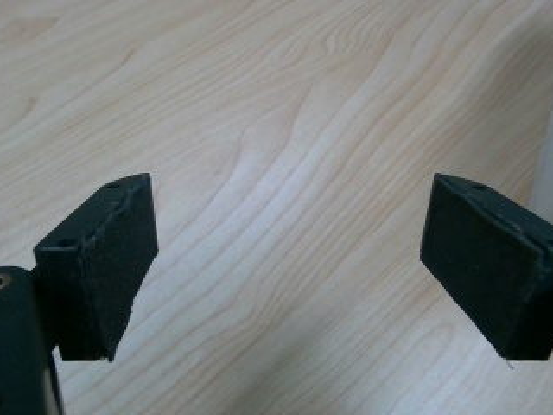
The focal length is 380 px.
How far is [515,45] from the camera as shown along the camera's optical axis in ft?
0.861

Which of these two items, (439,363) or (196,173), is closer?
(439,363)

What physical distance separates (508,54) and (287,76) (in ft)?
0.506

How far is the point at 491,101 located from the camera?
0.230 meters

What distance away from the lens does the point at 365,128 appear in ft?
0.691

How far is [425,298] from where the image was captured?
164 mm

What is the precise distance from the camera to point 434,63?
24.5 centimetres

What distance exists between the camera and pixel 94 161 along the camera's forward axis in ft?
0.608

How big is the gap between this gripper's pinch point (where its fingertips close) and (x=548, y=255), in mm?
61

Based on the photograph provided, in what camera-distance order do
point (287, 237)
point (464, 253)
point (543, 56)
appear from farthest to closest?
point (543, 56), point (287, 237), point (464, 253)

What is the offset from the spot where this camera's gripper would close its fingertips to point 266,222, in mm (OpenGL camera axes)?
(-11, -5, -65)

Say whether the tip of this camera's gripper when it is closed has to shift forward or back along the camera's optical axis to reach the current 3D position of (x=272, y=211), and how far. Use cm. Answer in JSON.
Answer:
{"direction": "forward", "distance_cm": 6.8}

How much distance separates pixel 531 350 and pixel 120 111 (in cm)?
20.5

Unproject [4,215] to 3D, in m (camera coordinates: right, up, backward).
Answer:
(-0.125, -0.004, -0.166)

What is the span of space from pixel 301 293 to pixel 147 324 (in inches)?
2.52

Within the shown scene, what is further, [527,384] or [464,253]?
[527,384]

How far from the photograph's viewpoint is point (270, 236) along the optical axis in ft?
0.567

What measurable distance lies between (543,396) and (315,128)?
0.155 m

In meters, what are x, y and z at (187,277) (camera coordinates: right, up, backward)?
(-0.038, -0.030, -0.159)

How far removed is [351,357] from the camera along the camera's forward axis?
0.488ft

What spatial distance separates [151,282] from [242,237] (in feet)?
0.144

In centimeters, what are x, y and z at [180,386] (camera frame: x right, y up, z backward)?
(-3.6, -6.7, -13.8)

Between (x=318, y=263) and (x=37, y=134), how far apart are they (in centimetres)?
15.9

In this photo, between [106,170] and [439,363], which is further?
[106,170]

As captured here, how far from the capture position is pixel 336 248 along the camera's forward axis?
173mm

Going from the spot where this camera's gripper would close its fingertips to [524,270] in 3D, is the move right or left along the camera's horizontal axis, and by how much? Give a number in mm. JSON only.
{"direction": "right", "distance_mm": 41}

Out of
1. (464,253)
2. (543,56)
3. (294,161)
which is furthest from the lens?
(543,56)
